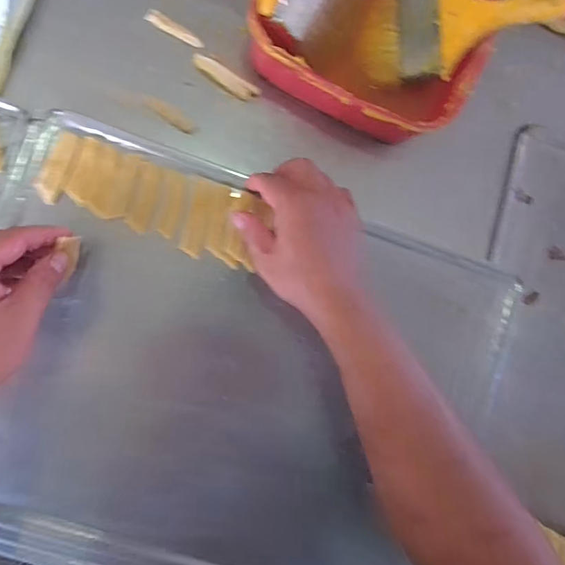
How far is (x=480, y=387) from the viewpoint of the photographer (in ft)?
1.392

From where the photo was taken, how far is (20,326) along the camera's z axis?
10.82 inches

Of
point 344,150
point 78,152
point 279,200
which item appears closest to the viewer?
point 279,200

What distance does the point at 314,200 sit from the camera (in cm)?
31.0

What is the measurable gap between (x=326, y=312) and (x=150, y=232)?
0.555 ft

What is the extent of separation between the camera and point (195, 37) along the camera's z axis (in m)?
0.390

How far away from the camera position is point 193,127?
398 mm

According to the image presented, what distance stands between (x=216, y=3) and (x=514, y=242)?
0.381 m

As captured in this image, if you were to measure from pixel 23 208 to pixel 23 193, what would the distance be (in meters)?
0.012

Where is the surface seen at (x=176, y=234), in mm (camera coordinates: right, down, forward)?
(-94, -44, 377)

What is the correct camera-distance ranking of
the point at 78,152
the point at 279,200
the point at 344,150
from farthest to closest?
1. the point at 344,150
2. the point at 78,152
3. the point at 279,200

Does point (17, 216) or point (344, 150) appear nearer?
point (17, 216)

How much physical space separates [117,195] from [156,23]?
0.172 metres

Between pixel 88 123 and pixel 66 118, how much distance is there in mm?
18

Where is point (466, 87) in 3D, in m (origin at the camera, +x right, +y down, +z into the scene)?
(0.163, -0.176, 0.384)

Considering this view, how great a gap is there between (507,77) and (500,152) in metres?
0.079

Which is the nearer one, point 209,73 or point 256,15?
point 256,15

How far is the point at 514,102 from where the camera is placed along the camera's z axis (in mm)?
457

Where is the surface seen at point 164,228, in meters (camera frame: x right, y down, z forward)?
(-0.104, -0.049, 0.376)

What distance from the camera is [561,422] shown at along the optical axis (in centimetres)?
47.7

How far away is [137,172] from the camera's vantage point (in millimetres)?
368

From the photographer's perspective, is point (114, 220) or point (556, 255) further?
point (556, 255)

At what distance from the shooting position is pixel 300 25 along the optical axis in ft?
1.161
